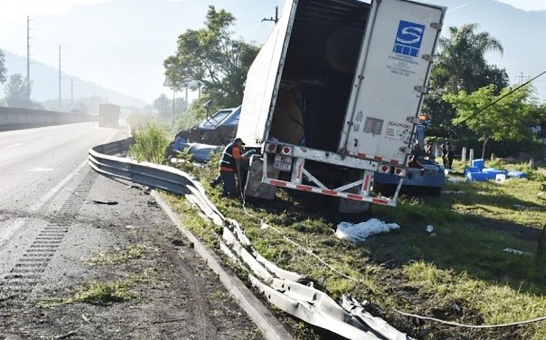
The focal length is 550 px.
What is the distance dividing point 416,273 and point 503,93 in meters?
33.7

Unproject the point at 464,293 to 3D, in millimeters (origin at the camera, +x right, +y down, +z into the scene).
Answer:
(1995, 1287, 5725)

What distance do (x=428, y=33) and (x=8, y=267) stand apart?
22.8 ft

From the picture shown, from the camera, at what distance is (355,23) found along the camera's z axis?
35.2ft

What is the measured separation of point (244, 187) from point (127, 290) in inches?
264

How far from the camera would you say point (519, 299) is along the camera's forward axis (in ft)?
18.3

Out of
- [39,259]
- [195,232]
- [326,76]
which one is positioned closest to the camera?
[39,259]

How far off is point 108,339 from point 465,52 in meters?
48.3

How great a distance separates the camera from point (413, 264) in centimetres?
694

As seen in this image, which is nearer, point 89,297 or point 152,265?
point 89,297

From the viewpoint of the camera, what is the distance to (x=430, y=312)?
5.32 meters

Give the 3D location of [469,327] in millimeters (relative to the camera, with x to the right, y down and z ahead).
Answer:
(1688, 1349, 4721)

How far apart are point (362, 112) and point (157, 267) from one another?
4405 mm

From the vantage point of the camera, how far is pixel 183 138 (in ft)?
69.5

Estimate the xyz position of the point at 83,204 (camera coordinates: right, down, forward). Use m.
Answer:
(-3.64, 0.66, 10.76)

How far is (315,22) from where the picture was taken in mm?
11192

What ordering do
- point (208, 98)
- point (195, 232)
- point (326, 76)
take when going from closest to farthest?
point (195, 232), point (326, 76), point (208, 98)

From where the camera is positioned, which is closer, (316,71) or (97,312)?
(97,312)

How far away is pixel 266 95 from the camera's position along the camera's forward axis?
10.2 meters

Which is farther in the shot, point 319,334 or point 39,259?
point 39,259

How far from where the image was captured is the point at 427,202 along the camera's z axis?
13505mm

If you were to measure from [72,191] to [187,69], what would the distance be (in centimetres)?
3985

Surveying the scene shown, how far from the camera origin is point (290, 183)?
955 centimetres
